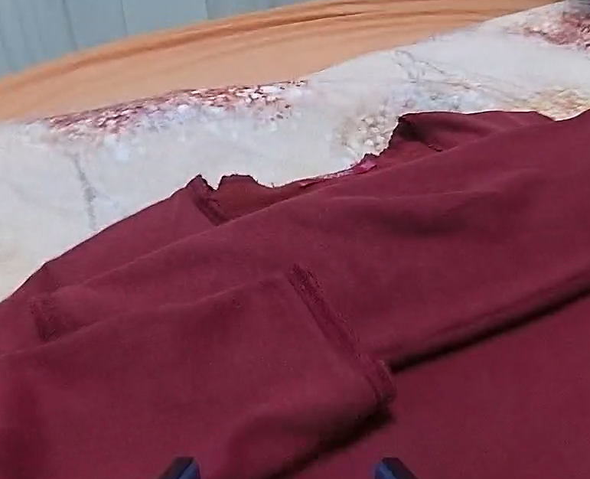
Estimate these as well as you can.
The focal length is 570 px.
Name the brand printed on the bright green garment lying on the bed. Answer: The garment is dark red, not green.
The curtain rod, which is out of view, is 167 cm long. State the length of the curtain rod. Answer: The curtain rod is 167 cm long.
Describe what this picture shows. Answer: A dark red long-sleeved garment lies with a sleeve folded across it on pale patterned fabric, with orange fabric behind and the tips of a gripper at the bottom edge.
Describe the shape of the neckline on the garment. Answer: The neckline is a wide, shallow curve with wavy, uneven edges.
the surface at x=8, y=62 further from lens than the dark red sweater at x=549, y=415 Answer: yes
